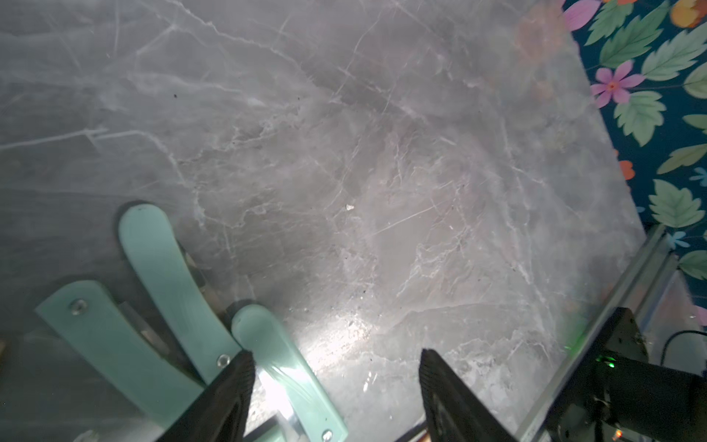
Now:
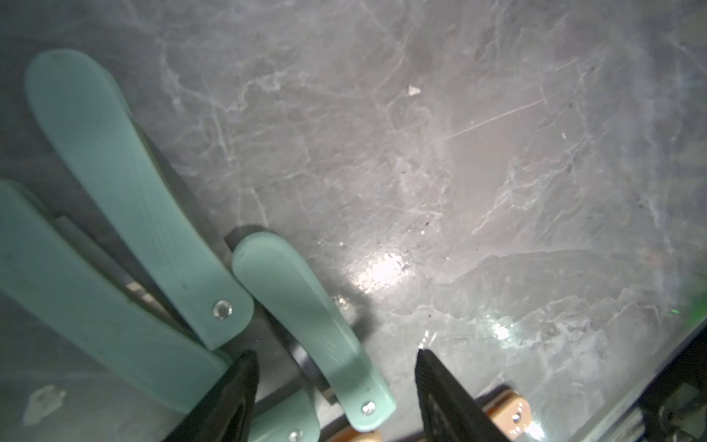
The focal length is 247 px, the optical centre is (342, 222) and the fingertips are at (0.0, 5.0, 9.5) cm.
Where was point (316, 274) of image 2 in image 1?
[288, 332]
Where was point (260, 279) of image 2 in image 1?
[250, 337]
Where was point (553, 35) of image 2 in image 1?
[434, 169]
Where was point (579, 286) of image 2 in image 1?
[480, 330]
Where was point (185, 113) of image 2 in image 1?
[206, 231]
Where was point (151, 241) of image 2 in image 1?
[182, 315]
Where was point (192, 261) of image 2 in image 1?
[206, 328]
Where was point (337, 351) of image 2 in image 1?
[304, 390]
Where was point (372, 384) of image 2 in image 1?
[329, 415]
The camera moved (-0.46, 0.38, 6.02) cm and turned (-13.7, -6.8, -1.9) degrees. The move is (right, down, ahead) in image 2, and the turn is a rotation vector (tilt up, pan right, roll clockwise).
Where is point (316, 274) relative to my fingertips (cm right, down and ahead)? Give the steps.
Match in image 1: (288, 332)
Lens distortion: small, but non-square pixels can throw off triangulation
Estimated depth ≈ 10.5 cm
Right of the camera = (x - centre x) × depth / focal length = (316 - 342) × 10.5 / 247 = -1.1 cm
Down from the camera = (y - centre y) × depth / focal length = (274 - 222) × 10.5 / 247 = 2.2 cm
Offset = (right, down, depth) - fingertips = (-1.1, 2.2, 10.5) - (0.0, 5.0, 9.5) = (-1.1, -2.8, 1.0) cm
Between the fingers? no
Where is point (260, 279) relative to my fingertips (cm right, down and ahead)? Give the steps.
Match in image 1: (250, 337)
Lens distortion: small
Without the rotation = (250, 337) rotated by (13.7, 6.8, 1.9) degrees = (285, 266)
Shift in x = 285 - 260 = 25 px
Pixels from centre = 285 - 342 = -57 px
Depth = (focal length × move right - pixels from centre × move ahead) / shift = (247 × (-0.46) - (-57) × 6.02) / 25 = (-113.62 - (-343.14)) / 25 = 229.52 / 25 = 9.2 cm
Right of the camera = (x - centre x) × depth / focal length = (260 - 342) × 9.2 / 247 = -3.1 cm
Down from the camera = (y - centre y) × depth / focal length = (279 - 222) × 9.2 / 247 = 2.1 cm
Offset = (right, down, depth) - fingertips = (-3.1, 2.1, 9.2) - (0.0, 5.0, 9.5) = (-3.1, -2.9, -0.3) cm
Between the fingers? no
